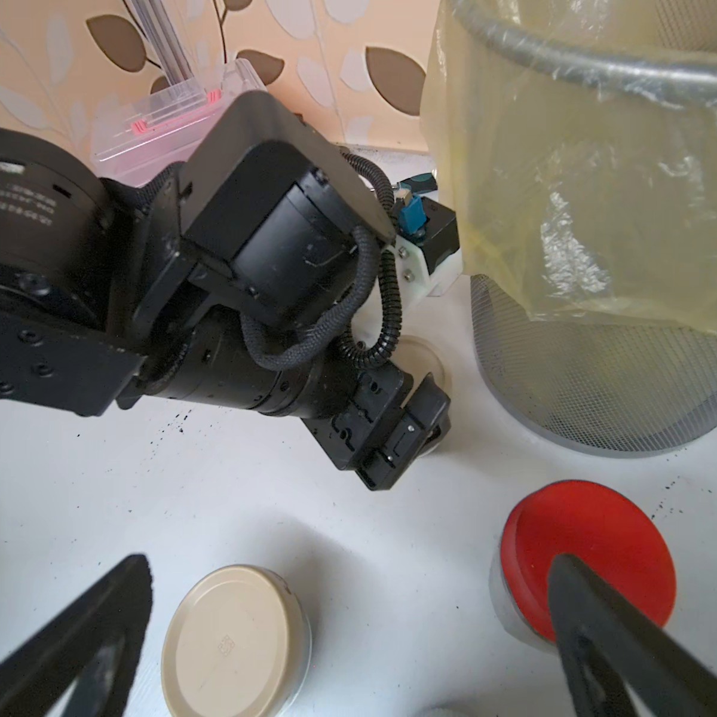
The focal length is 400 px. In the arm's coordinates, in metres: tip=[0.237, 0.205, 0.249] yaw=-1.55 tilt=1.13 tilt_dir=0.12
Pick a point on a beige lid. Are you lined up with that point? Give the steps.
Beige lid: at (238, 636)
Spot straight below the gripper: (417, 648)
Gap right in the picture ≈ -0.105 m
Gap up in the picture ≈ 0.002 m
Picture right, in the arm's axes = (cos(yaw), sin(yaw)) = (cos(-1.55), sin(-1.55)) = (0.021, -1.000)
Picture up, in the arm's axes = (-sin(yaw), cos(yaw)) = (1.000, 0.021)
Move = gap right × picture right + gap up × picture up = -0.105 × (0.021, -1.000) + 0.002 × (1.000, 0.021) = (0.000, 0.105) m
New position = tip + move = (0.237, 0.205) + (0.000, 0.105) = (0.237, 0.310) m
Length of the move = √(0.000² + 0.105²) = 0.105 m
Lined up (within 0.02 m)? 0.105 ≥ 0.02, so no
